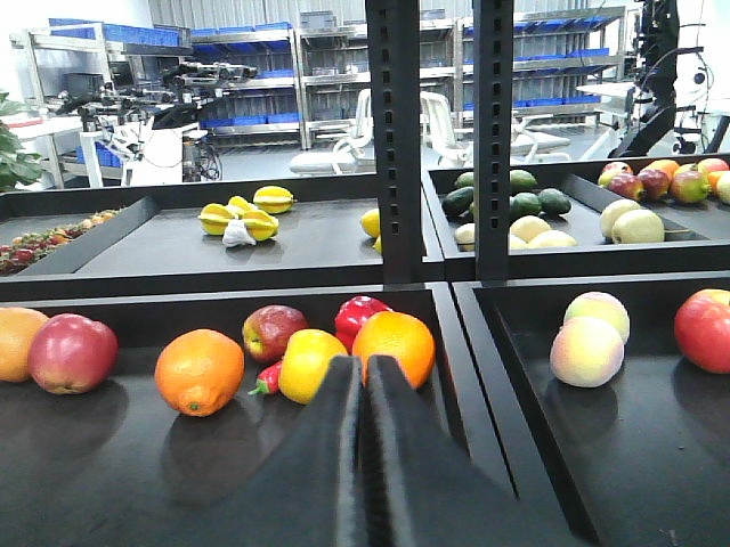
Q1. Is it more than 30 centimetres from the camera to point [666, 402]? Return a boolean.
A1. true

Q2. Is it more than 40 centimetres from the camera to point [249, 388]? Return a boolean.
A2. true

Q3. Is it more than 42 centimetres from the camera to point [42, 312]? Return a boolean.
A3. true

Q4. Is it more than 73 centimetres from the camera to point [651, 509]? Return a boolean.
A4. false

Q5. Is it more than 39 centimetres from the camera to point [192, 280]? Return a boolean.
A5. true

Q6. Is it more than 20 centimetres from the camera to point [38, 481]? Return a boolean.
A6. true

